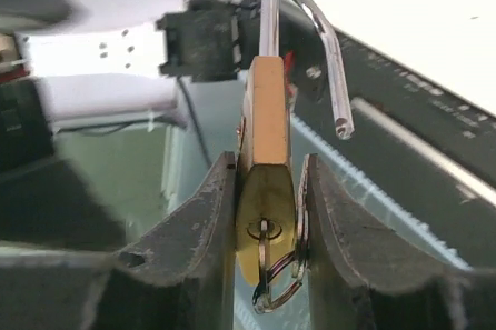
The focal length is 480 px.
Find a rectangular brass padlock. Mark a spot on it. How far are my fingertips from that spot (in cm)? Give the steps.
Where the fingertips would meet: pixel (275, 163), depth ≈ 14.9 cm
Rectangular brass padlock: pixel (265, 202), depth ≈ 12.2 cm
Forward = object depth − fingertip depth = 12.2 − 14.9 = -2.7 cm
Right of the fingertips ≈ -0.2 cm
Down from the fingertips ≈ 0.7 cm
Total distance = √(forward² + right² + down²) = √((-2.7)² + (-0.2)² + 0.7²) = 2.8 cm
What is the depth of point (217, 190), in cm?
11.1
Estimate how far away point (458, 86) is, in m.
0.391
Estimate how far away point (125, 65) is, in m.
0.504
